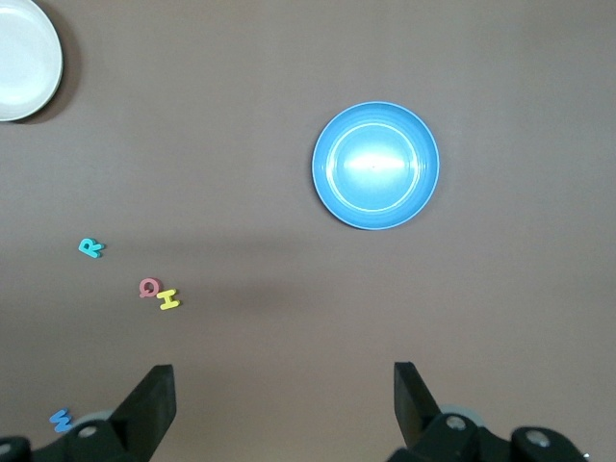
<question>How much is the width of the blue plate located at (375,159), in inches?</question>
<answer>Around 7.7 inches across.</answer>
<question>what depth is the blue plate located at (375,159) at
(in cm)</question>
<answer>The depth is 59.5 centimetres.</answer>
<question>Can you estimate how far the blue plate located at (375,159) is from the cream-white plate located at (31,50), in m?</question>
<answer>The distance is about 0.573 metres.</answer>
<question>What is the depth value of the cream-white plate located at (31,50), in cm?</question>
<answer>58.6 centimetres or so.</answer>
